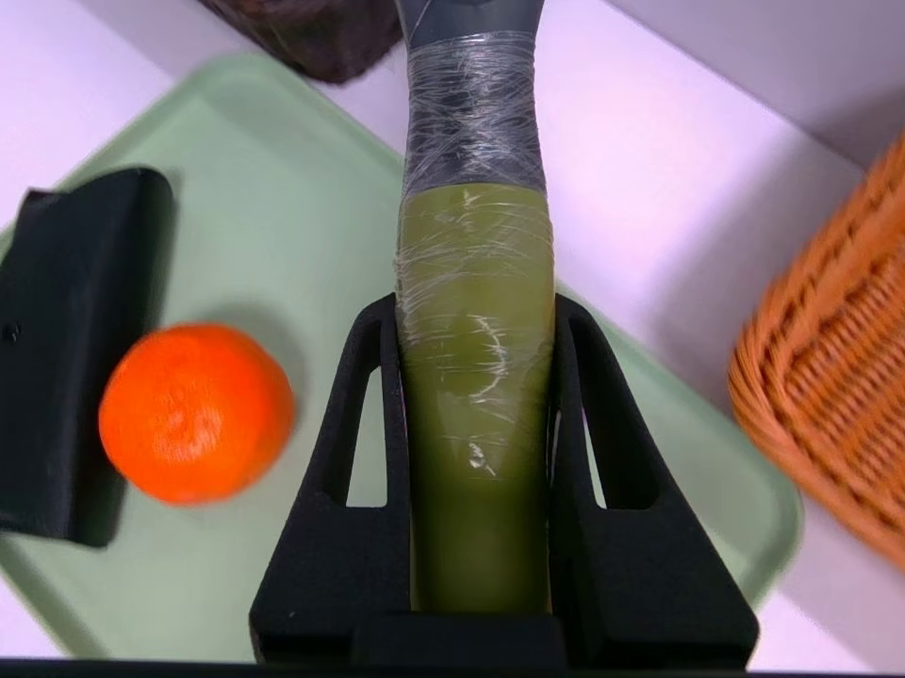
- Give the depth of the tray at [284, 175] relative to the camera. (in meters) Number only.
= 0.331
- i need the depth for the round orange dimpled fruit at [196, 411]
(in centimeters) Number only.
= 22.0
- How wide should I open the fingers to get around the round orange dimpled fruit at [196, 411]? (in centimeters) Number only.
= 6.8
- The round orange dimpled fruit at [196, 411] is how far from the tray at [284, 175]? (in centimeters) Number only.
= 16.1
